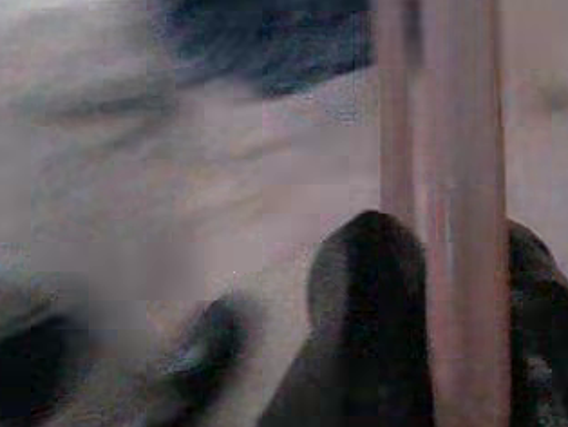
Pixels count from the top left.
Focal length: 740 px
What's the camera depth reading for pixel (x=350, y=299) in cm? Roughly is fine. Digits only.

7

Which object lies further away from the lens, pixel (x=431, y=214) or pixel (x=199, y=189)?

pixel (x=199, y=189)

Depth estimate for pixel (x=538, y=355), please. [cm] Roughly is fine. Digits only.

6

Check whether the distance from the camera to pixel (x=538, y=370) exceeds 11 cm. Reply YES or NO.

NO

How far are pixel (x=538, y=370) and pixel (x=351, y=281) from each other in cm? Roughly is fine. Digits only.

2

If I'm looking through this camera, how far away is pixel (x=382, y=402) in cm? Roughly is fine. Digits only.

6

What's the distance between pixel (x=431, y=214) and pixel (x=382, y=402) in cm? Roughly is fine. Digits only.

2

